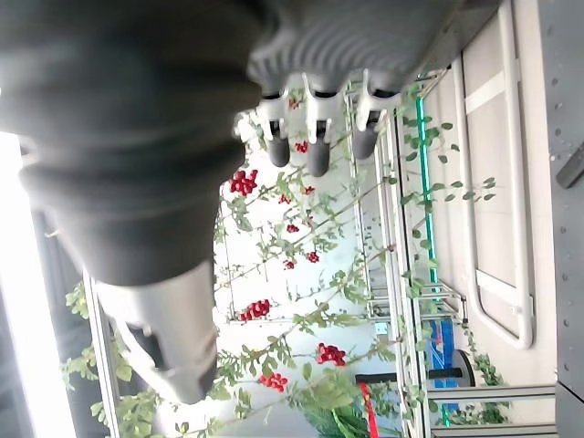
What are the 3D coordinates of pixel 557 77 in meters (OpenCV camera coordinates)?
(0.375, -0.211, 0.381)

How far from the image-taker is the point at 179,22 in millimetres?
48

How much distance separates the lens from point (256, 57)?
78mm

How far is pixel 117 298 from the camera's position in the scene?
7.5 centimetres

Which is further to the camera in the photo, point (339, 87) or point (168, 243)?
point (339, 87)

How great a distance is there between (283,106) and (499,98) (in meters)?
1.94

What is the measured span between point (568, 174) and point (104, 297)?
1.788ft

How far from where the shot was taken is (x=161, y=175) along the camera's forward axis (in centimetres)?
5.9

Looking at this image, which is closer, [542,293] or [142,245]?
[142,245]

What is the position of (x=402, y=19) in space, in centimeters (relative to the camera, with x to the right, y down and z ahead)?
(3.0, -5.2, 7.1)

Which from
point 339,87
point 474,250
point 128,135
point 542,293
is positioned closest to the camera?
point 128,135

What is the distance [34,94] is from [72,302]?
1036 millimetres

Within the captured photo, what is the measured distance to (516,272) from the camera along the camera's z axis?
140.5cm

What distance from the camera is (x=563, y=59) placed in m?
0.37

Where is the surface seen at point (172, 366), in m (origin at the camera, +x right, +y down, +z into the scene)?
(-0.033, 0.041, 0.089)

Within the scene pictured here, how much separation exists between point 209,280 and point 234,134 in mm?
42

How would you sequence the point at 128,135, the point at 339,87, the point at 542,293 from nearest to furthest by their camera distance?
the point at 128,135 < the point at 339,87 < the point at 542,293

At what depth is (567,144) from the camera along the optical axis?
0.39m

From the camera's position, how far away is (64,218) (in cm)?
6.3

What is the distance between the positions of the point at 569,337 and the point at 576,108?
31.9 cm

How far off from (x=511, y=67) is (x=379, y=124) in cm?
182.4

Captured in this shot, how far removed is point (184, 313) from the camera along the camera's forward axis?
82 millimetres

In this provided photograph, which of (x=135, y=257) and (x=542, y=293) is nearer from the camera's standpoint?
(x=135, y=257)
